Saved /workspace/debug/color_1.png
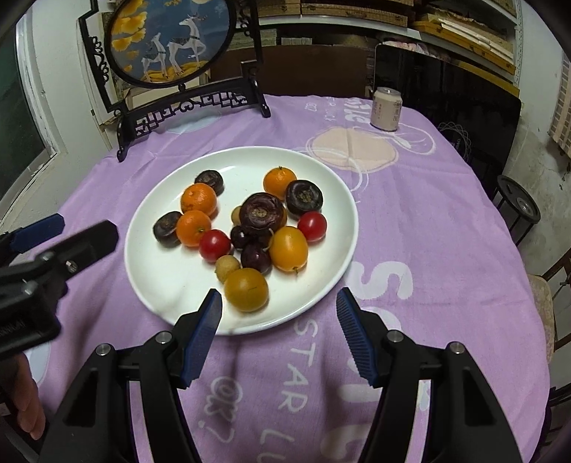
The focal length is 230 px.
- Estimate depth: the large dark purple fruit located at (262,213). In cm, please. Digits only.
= 19.6
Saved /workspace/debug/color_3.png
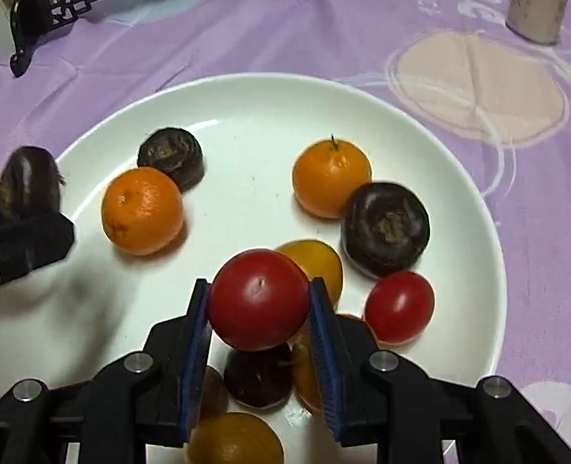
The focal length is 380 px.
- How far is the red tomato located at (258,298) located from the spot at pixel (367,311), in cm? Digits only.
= 6.4
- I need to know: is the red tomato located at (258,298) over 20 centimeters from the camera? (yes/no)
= No.
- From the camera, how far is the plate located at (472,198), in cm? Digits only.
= 16.7
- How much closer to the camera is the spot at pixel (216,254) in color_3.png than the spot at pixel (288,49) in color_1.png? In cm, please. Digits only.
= 66.1
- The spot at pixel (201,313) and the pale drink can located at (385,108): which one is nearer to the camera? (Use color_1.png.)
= spot at pixel (201,313)
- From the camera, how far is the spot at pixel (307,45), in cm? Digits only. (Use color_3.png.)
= 31.1
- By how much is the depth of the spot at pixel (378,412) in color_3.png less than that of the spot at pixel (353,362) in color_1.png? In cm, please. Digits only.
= 8.5
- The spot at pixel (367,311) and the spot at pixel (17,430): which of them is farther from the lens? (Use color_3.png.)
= spot at pixel (367,311)
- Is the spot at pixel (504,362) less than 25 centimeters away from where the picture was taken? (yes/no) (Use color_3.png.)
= Yes.
